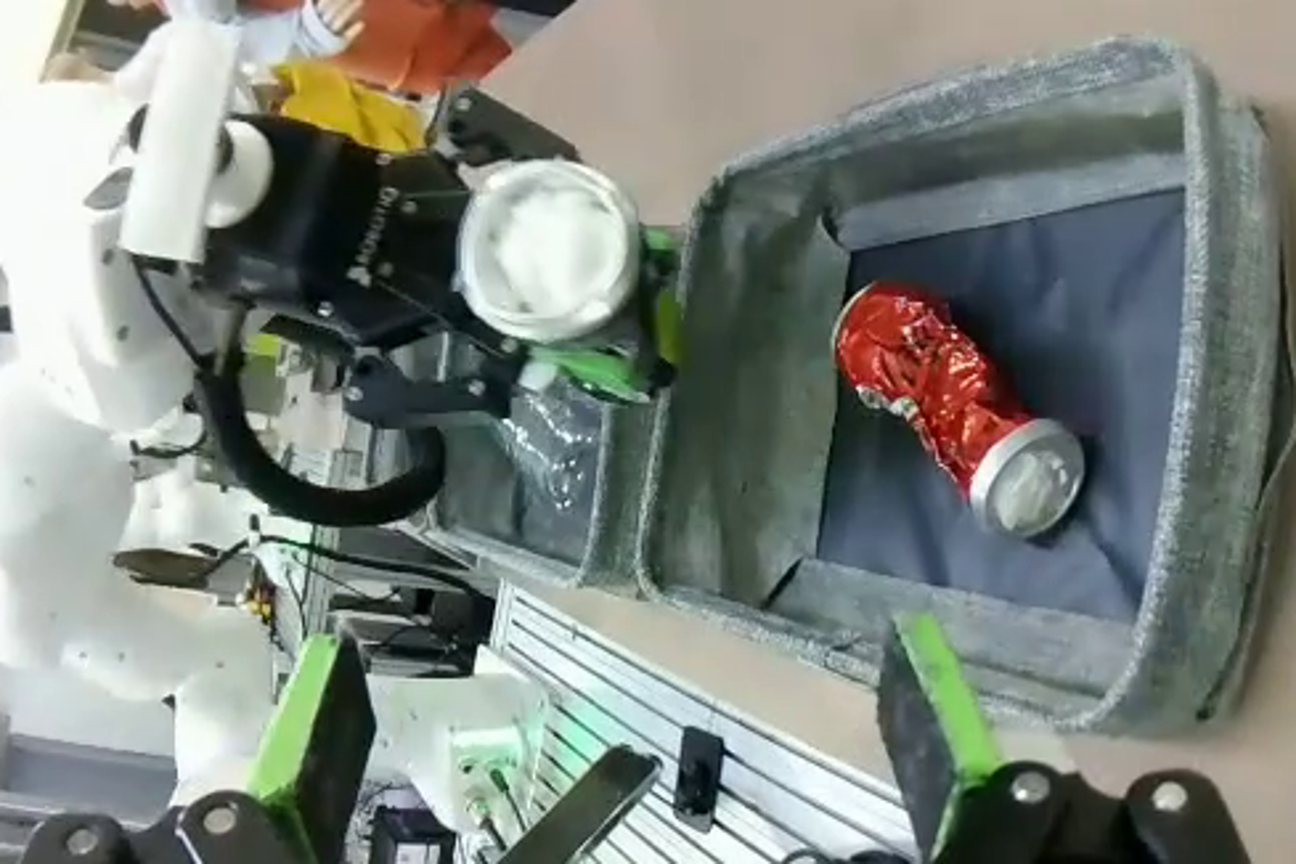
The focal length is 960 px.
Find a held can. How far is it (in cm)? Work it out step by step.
Position in the image: (552, 258)
Edges: (457, 251), (640, 251)
Apparent span = 640 - 457 = 183 px
True span ~ 5.6 cm
Distance from the camera = focal length * true span / apparent span = 960 * 5.6 / 183 = 29.4 cm
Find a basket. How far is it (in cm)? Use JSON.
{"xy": [1244, 433], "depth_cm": 24.2}
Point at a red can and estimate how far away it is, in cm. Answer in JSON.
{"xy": [952, 406], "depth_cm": 36.1}
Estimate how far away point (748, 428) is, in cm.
50.4
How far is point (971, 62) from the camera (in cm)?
43.7
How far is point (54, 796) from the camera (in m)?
4.188
